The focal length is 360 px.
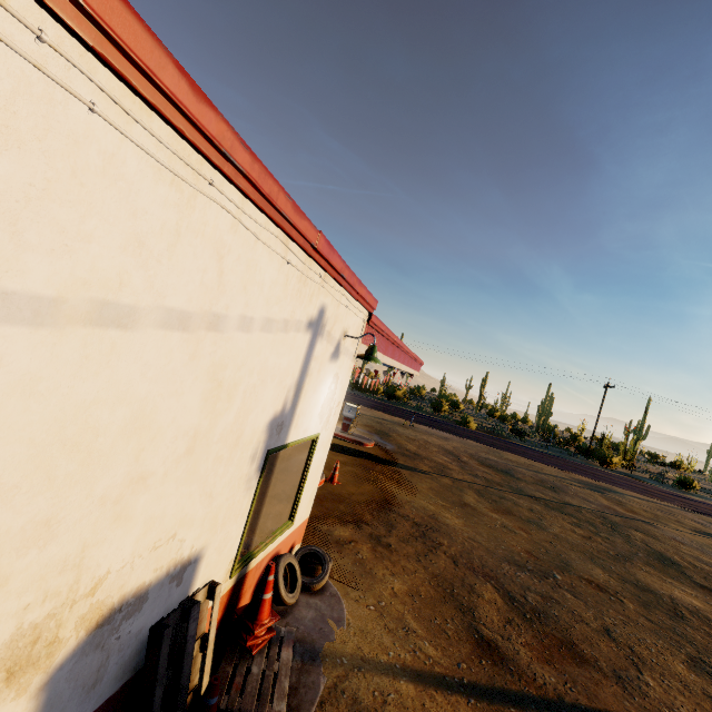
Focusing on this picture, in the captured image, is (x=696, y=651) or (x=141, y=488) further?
(x=696, y=651)

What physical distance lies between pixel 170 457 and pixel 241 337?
1.10 metres

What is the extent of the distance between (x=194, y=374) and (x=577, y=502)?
787 inches

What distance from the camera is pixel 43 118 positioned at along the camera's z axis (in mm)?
1437

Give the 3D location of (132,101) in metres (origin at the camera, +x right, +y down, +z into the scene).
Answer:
(-1.09, -1.24, 1.74)

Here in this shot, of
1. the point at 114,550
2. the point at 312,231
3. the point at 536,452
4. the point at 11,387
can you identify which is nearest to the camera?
the point at 11,387

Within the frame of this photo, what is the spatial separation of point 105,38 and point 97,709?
429 cm

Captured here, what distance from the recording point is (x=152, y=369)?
2.30 m

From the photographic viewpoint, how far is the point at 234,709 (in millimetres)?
3596

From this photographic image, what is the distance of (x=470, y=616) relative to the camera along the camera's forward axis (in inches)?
254

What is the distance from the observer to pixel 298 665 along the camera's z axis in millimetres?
4449

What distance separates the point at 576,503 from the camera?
1684 centimetres

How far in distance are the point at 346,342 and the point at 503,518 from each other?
10175mm

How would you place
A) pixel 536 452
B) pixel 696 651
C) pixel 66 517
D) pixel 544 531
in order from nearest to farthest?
pixel 66 517 < pixel 696 651 < pixel 544 531 < pixel 536 452

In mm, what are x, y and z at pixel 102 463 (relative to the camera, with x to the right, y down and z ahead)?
(-1526, 647, 2146)

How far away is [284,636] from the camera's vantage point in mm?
4637

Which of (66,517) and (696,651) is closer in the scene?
(66,517)

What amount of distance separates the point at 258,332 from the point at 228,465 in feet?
4.45

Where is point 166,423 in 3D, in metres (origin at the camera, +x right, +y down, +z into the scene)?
(-1.36, 0.48, 2.55)

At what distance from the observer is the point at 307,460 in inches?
229

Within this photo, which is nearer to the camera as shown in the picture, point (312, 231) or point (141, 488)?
point (141, 488)

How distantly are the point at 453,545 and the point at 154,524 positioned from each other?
8.35m

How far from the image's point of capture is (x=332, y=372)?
5668 mm
